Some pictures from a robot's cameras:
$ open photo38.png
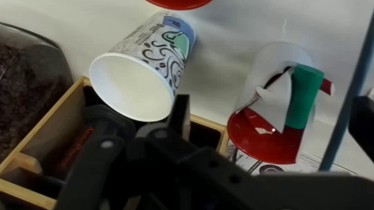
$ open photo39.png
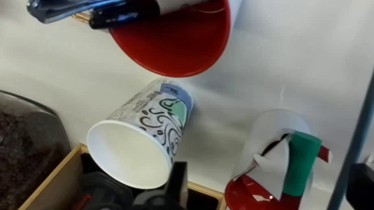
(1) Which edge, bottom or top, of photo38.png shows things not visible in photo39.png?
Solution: Bottom.
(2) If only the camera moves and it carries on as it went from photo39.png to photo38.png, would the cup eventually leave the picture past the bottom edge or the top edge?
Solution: The top edge.
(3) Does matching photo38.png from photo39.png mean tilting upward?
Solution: No.
